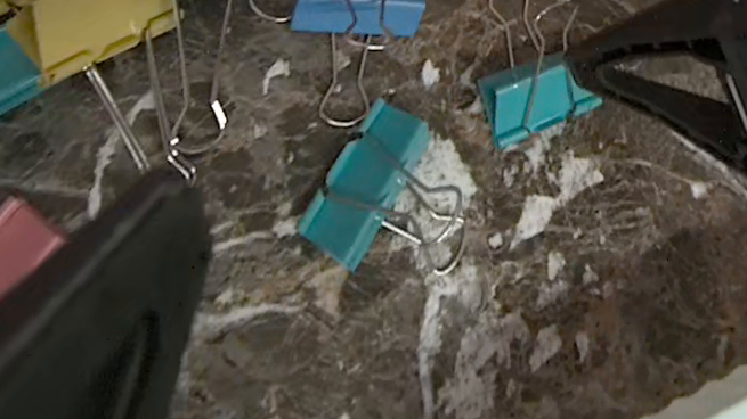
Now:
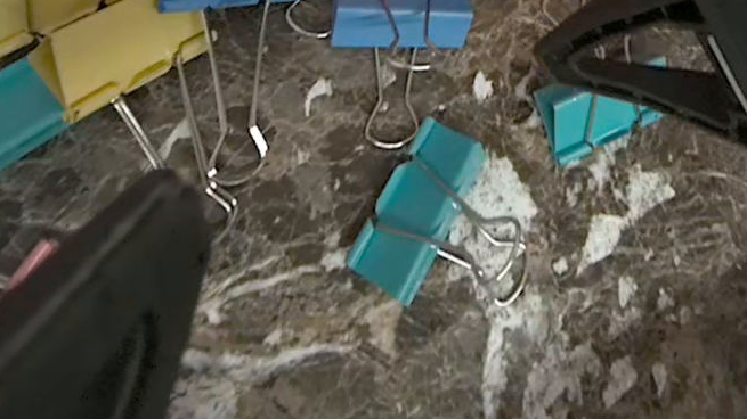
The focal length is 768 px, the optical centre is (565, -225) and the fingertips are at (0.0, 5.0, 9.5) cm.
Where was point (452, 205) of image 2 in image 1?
[398, 180]
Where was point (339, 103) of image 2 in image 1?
[295, 83]
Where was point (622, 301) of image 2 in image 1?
[550, 274]
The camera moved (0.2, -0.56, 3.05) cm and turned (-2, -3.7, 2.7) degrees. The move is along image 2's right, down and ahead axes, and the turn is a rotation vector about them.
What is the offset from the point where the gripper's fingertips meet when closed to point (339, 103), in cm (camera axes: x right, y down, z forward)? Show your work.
Same point in image 1: (295, 83)
Lens distortion: small
Without the rotation = (295, 83) rotated by (2, 3.7, -2.7) degrees = (366, 57)
Disparity in y = 57 − 103 = -46 px
Pixels from centre = 57 − (-225) = 282 px
Depth = (focal length × move down − pixels from centre × move ahead) / disparity = (768 × (-0.56) − 282 × 3.05) / (-46) = (-430.08 − 860.1) / (-46) = -1290.18 / (-46) = 28.0 cm
Right of the camera ≈ -8.2 cm
Down from the camera ≈ 11.2 cm
Offset = (right, down, depth) − fingertips = (-8.2, 11.2, 28.0) − (0.0, 5.0, 9.5) = (-8.2, 6.2, 18.5) cm
Would closing now pinch that exact spot? no
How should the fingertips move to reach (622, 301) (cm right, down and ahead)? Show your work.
Same point in image 1: (550, 274)
Lens distortion: small
Without the rotation = (550, 274) rotated by (2, 3.7, -2.7) degrees = (622, 237)
Disparity in y = 237 − 301 = -64 px
Pixels from centre = 237 − (-225) = 462 px
Depth = (focal length × move down − pixels from centre × move ahead) / disparity = (768 × (-0.56) − 462 × 3.05) / (-64) = (-430.08 − 1409.1) / (-64) = -1839.18 / (-64) = 28.7 cm
Right of the camera ≈ 2.2 cm
Down from the camera ≈ 18.4 cm
Offset = (right, down, depth) − fingertips = (2.2, 18.4, 28.7) − (0.0, 5.0, 9.5) = (2.2, 13.4, 19.2) cm
Would closing now pinch that exact spot? no
